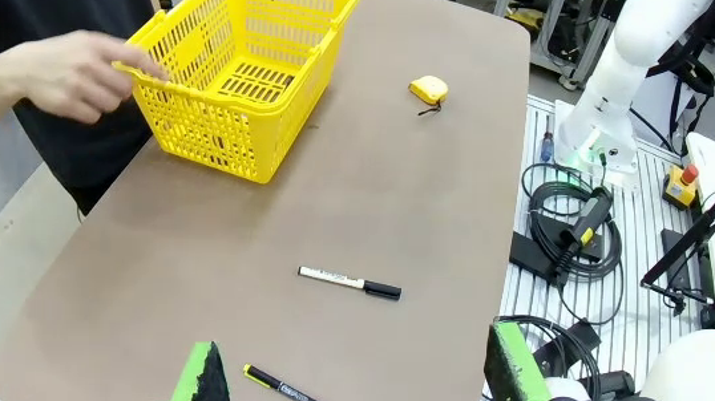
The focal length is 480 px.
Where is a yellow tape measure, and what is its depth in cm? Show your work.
Position in the image: (429, 88)
Edges: (416, 78), (444, 99)
Apparent size = sqrt((444 - 416)^2 + (99 - 78)^2) = 35 px
Physical size ≈ 6.5 cm
Depth = focal length * physical size / apparent size = 480 * 6.5 / 35 = 89.1 cm
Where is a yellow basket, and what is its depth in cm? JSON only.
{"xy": [245, 65], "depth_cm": 88.2}
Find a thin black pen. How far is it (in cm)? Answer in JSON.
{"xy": [293, 392], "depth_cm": 52.1}
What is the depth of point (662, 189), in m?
0.973
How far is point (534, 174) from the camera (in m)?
0.970
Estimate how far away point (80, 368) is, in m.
0.521
